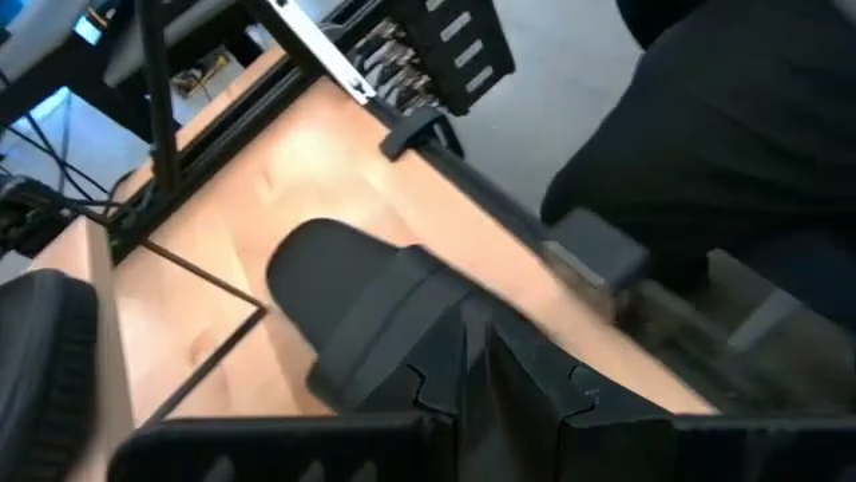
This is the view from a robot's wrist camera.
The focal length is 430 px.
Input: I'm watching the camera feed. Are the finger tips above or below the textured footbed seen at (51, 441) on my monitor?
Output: In the picture, the finger tips are above the textured footbed seen at (51, 441).
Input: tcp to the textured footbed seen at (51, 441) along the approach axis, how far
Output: 0.02 meters or so.
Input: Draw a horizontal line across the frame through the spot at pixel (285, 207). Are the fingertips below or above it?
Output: In the frame, the fingertips are below the spot at pixel (285, 207).
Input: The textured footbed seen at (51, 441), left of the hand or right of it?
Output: Left, that's it.
